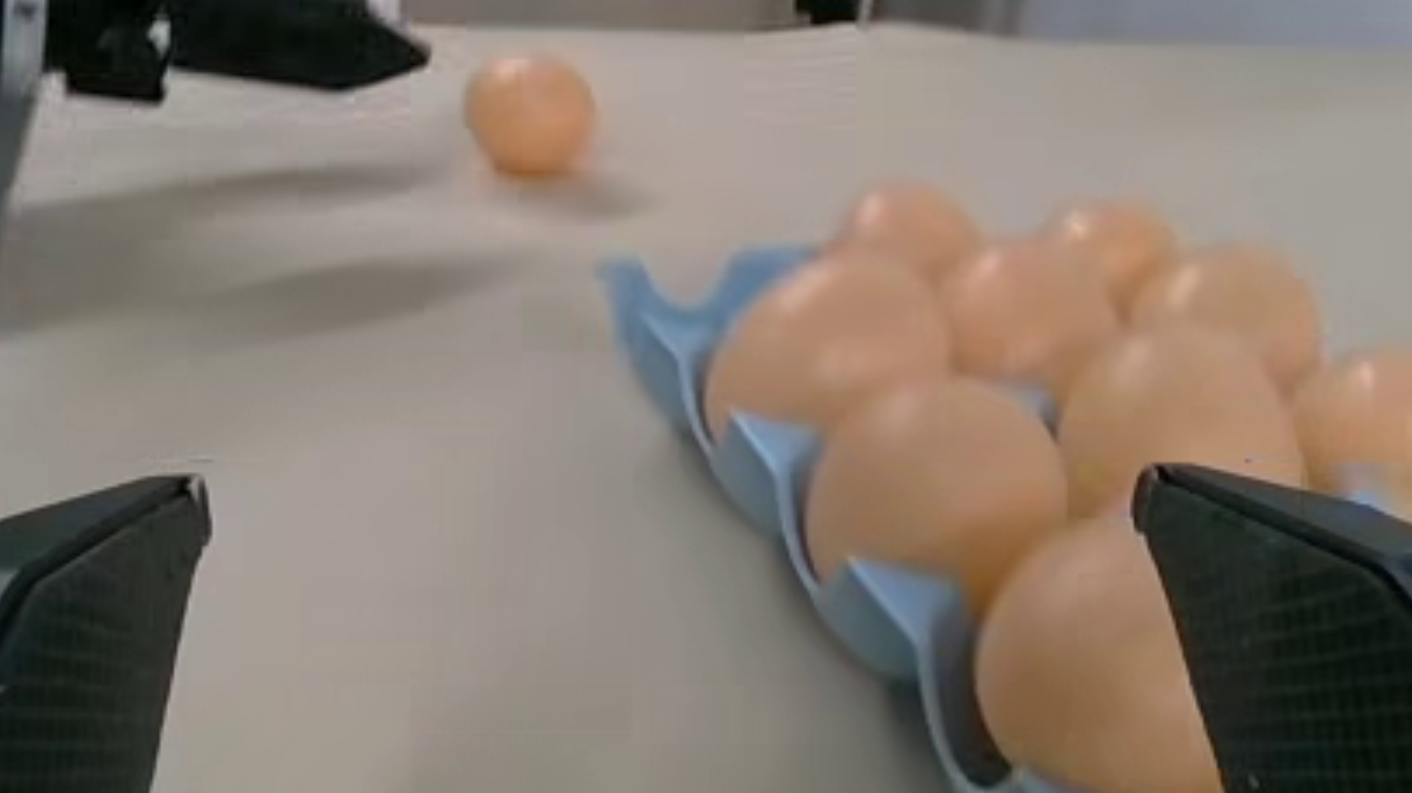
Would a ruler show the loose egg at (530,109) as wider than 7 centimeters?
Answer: No.
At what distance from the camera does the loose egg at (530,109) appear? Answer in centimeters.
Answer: From where the picture was taken, the loose egg at (530,109) is about 43.6 centimeters away.
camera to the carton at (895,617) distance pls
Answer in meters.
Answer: In camera coordinates, the carton at (895,617) has a depth of 0.200 meters.
